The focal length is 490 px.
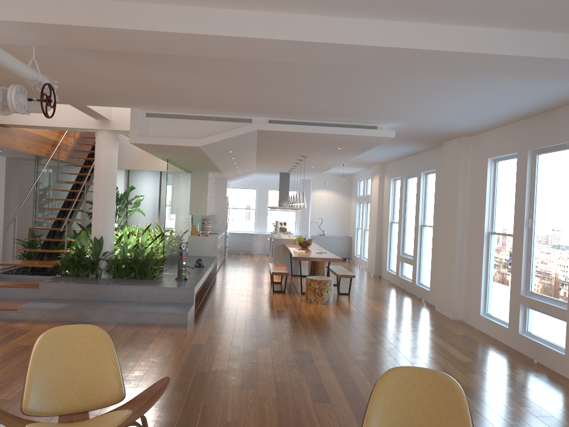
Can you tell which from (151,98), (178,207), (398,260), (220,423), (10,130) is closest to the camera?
(220,423)

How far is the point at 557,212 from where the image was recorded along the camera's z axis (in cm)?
523

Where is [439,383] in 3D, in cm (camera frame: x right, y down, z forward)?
(78, 85, 247)

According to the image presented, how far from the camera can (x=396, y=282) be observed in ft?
34.8

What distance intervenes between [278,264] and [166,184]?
3.03 m

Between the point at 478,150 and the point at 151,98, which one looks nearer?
the point at 151,98

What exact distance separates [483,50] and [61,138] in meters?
8.25

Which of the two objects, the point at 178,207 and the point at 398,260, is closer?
the point at 178,207

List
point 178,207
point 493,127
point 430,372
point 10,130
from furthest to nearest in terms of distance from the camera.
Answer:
point 178,207 > point 10,130 > point 493,127 > point 430,372

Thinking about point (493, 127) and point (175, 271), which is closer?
point (493, 127)

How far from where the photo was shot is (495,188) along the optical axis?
21.8 ft

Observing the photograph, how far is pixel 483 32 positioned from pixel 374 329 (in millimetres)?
4157

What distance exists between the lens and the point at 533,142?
18.4 ft

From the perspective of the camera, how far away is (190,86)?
4943 mm

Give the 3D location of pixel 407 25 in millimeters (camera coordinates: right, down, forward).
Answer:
(812, -1246, 3265)

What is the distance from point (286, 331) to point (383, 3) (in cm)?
423

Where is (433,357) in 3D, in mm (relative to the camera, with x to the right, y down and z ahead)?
(1604, 1550, 5317)

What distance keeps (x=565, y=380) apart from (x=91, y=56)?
5.24 metres

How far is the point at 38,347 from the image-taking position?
2895 millimetres

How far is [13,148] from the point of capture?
768 centimetres

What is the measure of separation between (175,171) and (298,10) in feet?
20.2

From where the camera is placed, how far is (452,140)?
760 centimetres

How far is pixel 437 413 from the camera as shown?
241cm
